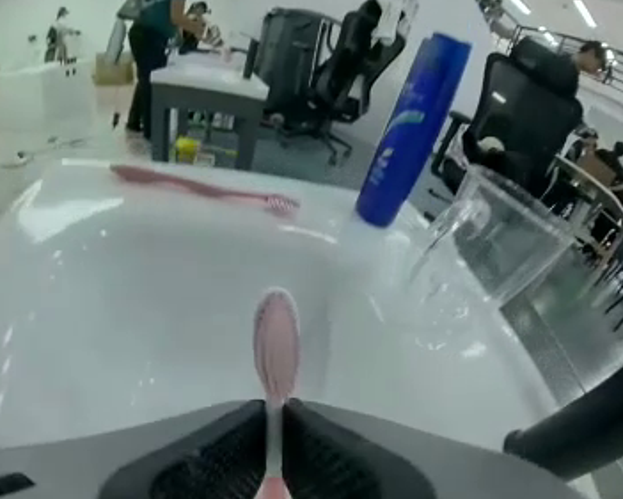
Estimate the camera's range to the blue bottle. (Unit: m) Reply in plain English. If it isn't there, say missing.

The camera is 0.22 m from the blue bottle.

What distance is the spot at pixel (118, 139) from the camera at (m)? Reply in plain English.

It's about 1.85 m away.

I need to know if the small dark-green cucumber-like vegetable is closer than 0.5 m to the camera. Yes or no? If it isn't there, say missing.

missing

